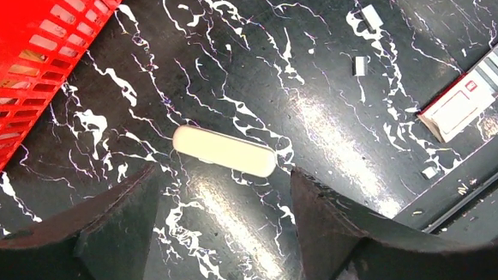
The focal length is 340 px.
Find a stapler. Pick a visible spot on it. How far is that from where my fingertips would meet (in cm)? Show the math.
Where the fingertips would meet: at (223, 172), depth ~ 14.9 cm
Stapler: at (225, 150), depth ~ 32.2 cm
Ahead = object depth - fingertip depth = 32.2 - 14.9 = 17.3 cm
Right of the fingertips ~ 0.0 cm
Down from the fingertips ~ 0.1 cm
Total distance = sqrt(ahead**2 + right**2 + down**2) = sqrt(17.3**2 + 0.0**2 + 0.1**2) = 17.3 cm
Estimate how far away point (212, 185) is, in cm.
37.1
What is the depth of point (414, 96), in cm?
36.0
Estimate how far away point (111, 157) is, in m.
0.377
